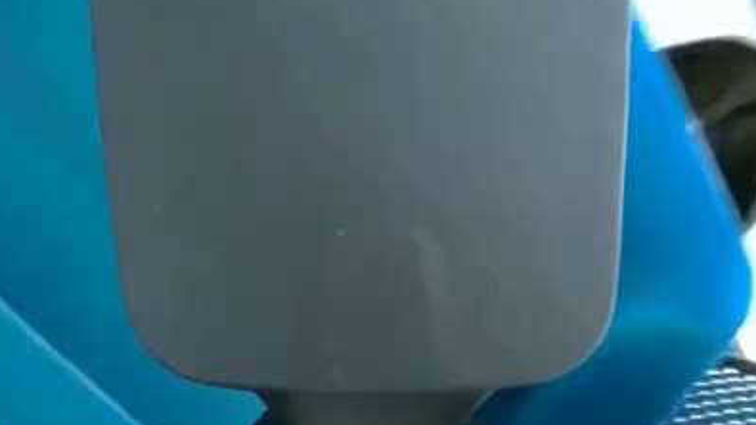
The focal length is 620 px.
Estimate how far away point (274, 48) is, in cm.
6.4
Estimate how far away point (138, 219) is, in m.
0.068
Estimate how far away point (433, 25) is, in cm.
6.4
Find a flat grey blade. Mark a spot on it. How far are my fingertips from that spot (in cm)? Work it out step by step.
Where the fingertips would meet: at (357, 410), depth ≈ 10.9 cm
Flat grey blade: at (356, 173), depth ≈ 6.6 cm
Ahead = object depth - fingertip depth = 6.6 - 10.9 = -4.3 cm
Right of the fingertips ≈ -0.4 cm
Down from the fingertips ≈ -3.3 cm
Distance = √(ahead² + right² + down²) = √((-4.3)² + (-0.4)² + (-3.3)²) = 5.4 cm
